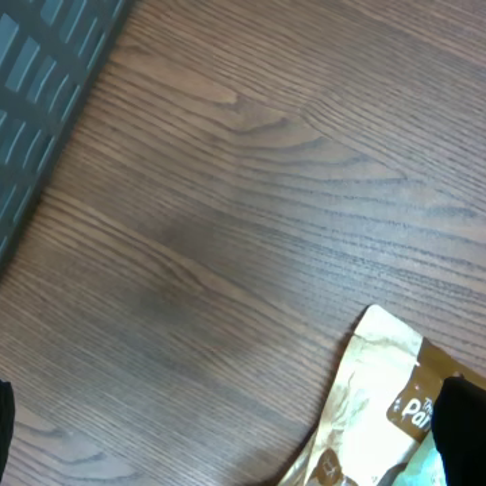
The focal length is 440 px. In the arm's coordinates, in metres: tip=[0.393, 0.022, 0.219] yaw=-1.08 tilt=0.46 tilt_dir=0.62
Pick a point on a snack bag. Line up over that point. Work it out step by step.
Snack bag: at (370, 434)
Where the gripper would land: (234, 291)
Gap right in the picture ≈ 0.094 m
Gap up in the picture ≈ -0.094 m
Picture right, in the arm's axes = (cos(yaw), sin(yaw)) = (cos(-1.08), sin(-1.08)) = (0.471, -0.882)
Picture up, in the arm's axes = (-sin(yaw), cos(yaw)) = (0.882, 0.471)
Move = gap right × picture right + gap up × picture up = 0.094 × (0.471, -0.882) + (-0.094) × (0.882, 0.471) = (-0.039, -0.127) m
Goal = tip + move = (0.393, 0.022) + (-0.039, -0.127) = (0.354, -0.105) m
Length of the move = √((-0.039)² + (-0.127)²) = 0.133 m
Already lined up (within 0.02 m)? 0.133 ≥ 0.02, so no
